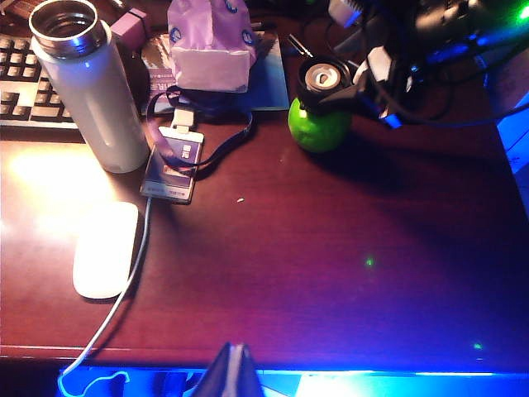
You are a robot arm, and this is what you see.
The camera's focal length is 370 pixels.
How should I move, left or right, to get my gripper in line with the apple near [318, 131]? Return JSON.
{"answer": "right"}
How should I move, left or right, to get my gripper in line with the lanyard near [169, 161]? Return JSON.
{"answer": "left"}
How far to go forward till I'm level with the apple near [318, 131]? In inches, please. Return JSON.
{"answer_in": 15.1}
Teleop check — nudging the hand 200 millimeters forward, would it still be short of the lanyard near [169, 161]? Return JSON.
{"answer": true}
